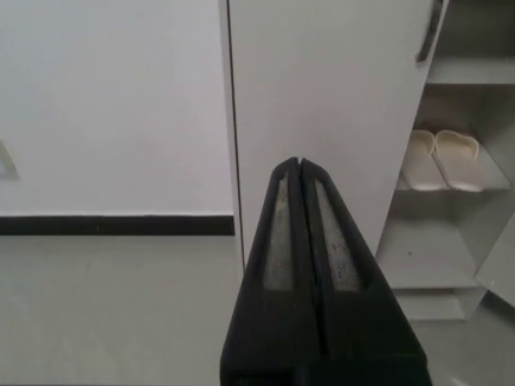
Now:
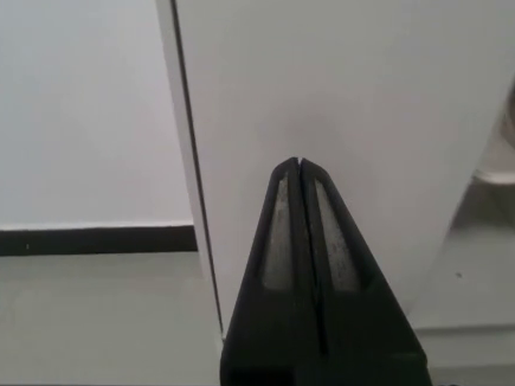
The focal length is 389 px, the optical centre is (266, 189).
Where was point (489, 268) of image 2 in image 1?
[432, 249]
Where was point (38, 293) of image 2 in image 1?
[108, 261]
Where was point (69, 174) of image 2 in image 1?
[136, 176]
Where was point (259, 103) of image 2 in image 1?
[277, 146]
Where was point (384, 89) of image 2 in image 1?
[342, 140]
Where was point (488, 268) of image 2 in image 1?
[431, 249]
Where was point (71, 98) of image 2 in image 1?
[145, 125]
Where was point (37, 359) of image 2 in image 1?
[111, 306]
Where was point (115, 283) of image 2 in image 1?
[163, 256]
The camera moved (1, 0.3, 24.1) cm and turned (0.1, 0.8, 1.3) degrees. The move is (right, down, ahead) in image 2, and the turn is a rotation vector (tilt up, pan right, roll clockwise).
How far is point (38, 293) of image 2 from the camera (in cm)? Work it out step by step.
In image 1: (108, 261)
Lens distortion: small
Corrected for the turn = (108, 261) rotated by (-0.1, -0.8, -1.3) degrees = (103, 266)
Shift in x = 103 − 38 = 65 px
Pixels from centre = 103 − 266 = -163 px
Depth = (focal length × move right − pixels from centre × move ahead) / shift = (389 × 1 − (-163) × 24.1) / 65 = (389 − (-3928.3)) / 65 = 4317.3 / 65 = 66.4 cm
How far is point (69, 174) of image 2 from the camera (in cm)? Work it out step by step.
In image 1: (136, 176)
Lens distortion: small
Corrected for the turn = (136, 176) rotated by (-0.1, -0.8, -1.3) degrees = (130, 180)
Shift in x = 130 − 69 = 61 px
Pixels from centre = 130 − 266 = -136 px
Depth = (focal length × move right − pixels from centre × move ahead) / shift = (389 × 1 − (-136) × 24.1) / 61 = (389 − (-3277.6)) / 61 = 3666.6 / 61 = 60.1 cm
